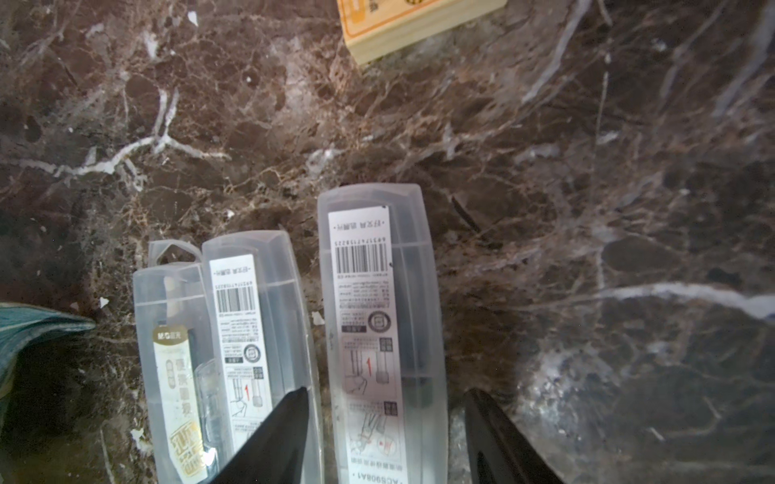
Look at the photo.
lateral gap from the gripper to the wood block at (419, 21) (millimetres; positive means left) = -12
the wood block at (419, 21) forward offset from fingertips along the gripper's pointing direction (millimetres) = 61
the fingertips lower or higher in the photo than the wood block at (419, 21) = lower
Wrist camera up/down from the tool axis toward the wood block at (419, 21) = up
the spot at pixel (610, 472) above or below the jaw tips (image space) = below
